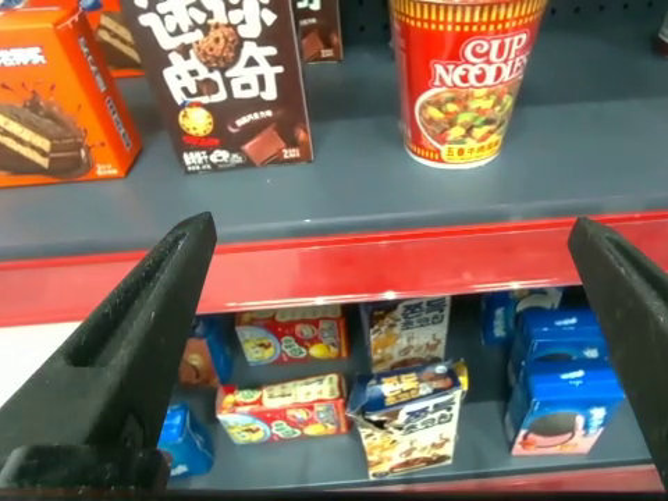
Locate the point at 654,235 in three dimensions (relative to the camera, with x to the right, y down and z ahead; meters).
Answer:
(0.187, -0.009, 0.250)

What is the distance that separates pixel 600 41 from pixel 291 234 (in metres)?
0.388

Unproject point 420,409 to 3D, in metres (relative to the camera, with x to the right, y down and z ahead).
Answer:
(0.091, 0.163, 0.456)

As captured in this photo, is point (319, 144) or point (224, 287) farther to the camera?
point (319, 144)

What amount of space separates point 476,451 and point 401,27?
519mm

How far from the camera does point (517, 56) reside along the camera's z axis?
0.779 feet

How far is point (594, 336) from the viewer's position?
51.5cm

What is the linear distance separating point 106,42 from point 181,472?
492 millimetres

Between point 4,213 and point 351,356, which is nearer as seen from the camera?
point 4,213

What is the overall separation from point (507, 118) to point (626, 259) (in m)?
0.196

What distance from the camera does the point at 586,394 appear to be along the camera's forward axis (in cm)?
46.8

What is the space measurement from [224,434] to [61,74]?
48.6 centimetres

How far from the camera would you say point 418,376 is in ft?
1.561

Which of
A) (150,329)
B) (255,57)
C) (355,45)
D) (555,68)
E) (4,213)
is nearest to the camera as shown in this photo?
(150,329)

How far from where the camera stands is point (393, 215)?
0.849ft

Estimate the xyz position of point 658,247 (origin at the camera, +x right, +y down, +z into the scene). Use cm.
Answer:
(19.1, -0.2, 25.2)

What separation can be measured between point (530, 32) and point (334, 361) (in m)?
0.537

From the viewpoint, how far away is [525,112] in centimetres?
34.0

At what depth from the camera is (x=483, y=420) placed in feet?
1.937

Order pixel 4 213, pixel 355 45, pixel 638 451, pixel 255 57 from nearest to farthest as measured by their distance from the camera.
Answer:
pixel 255 57, pixel 4 213, pixel 355 45, pixel 638 451

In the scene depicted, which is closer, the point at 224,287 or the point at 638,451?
the point at 224,287

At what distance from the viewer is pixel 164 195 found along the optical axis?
11.66 inches

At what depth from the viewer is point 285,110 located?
0.280 meters
